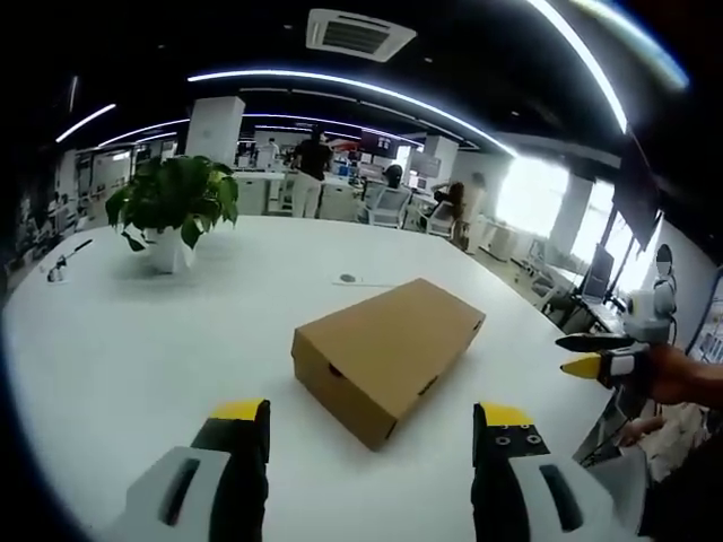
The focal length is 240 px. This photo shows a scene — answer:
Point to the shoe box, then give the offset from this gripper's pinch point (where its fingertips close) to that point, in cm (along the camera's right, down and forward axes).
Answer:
(388, 358), offset (2.1, 2.2, 13.9)

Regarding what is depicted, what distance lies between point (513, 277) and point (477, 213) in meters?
1.19

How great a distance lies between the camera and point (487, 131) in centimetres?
351.2

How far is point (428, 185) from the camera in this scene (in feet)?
11.43

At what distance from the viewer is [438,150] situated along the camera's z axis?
15.168 ft

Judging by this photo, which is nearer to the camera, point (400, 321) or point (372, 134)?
point (400, 321)

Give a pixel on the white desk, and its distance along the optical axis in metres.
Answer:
(170, 339), 0.291 metres

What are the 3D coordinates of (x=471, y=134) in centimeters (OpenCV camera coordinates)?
(215.0, -344.4, 396.7)

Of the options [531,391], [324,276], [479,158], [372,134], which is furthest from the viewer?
[479,158]

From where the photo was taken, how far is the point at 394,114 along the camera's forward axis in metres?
4.07

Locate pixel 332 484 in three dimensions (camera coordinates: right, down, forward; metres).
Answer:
(-0.043, 0.207, 0.195)

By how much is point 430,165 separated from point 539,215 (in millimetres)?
2377

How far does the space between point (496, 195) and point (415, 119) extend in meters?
2.43

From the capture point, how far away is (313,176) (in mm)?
2433

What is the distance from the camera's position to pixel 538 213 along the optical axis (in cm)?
359.0

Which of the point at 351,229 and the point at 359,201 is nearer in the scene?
the point at 351,229

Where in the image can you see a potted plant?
(172, 209)

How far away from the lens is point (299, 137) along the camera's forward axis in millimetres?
4928

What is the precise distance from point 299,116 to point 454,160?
403.7 centimetres

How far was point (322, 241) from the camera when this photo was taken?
2.689ft
